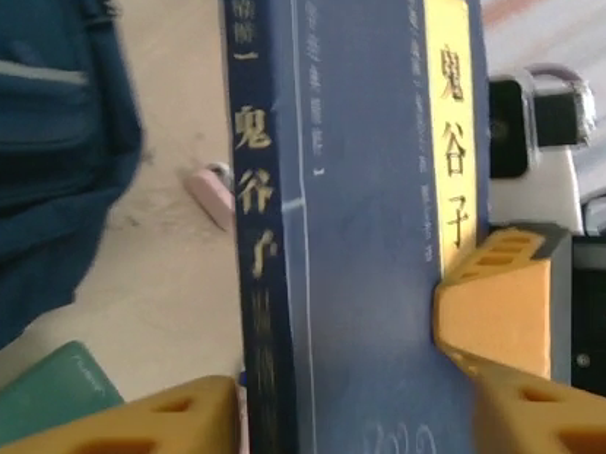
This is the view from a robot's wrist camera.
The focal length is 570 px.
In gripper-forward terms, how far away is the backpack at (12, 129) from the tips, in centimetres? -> 19.8 cm.
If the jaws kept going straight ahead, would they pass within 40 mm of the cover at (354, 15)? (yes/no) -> No.
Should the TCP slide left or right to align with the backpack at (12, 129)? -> Left.
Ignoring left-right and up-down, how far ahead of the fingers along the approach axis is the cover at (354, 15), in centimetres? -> 4.3 cm.
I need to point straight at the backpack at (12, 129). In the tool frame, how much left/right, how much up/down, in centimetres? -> Left: 17.3 cm, down: 2.6 cm.
